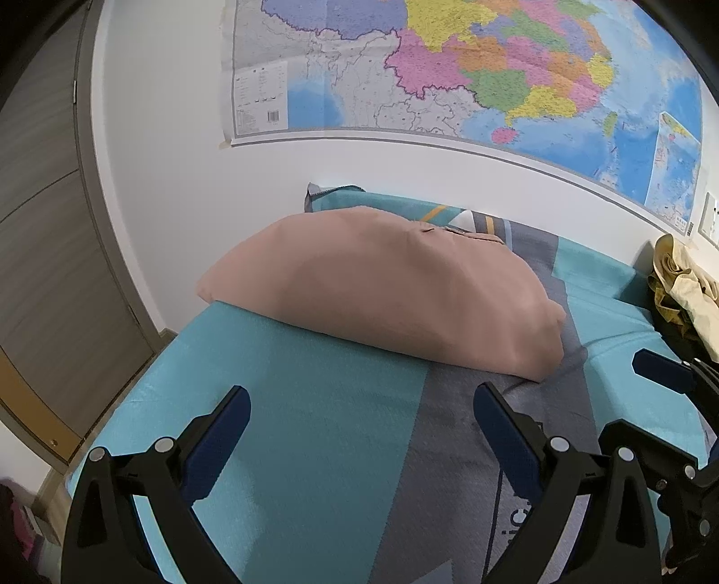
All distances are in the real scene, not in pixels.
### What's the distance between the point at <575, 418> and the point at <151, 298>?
They're about 1367 millimetres apart.

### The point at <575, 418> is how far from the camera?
Depth: 172 millimetres.

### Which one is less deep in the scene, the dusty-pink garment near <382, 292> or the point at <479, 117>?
The dusty-pink garment near <382, 292>.

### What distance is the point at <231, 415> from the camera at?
Roughly 93 millimetres from the viewpoint.

